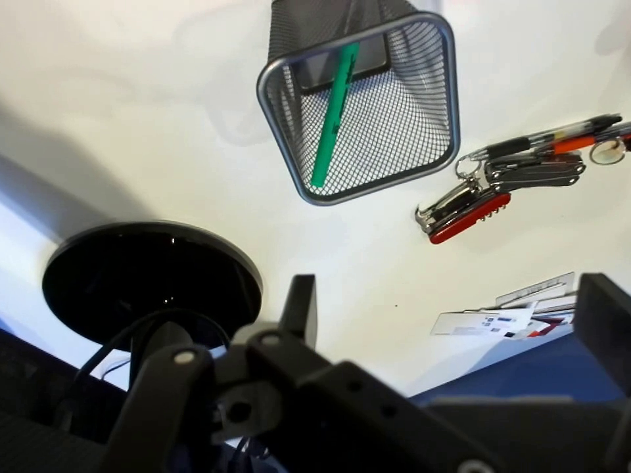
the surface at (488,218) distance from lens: 49.2 cm
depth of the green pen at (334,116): 29.3 cm
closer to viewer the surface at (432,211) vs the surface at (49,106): the surface at (49,106)
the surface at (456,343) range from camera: 67.4 cm
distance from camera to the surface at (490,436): 8.4 cm
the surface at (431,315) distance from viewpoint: 61.0 cm
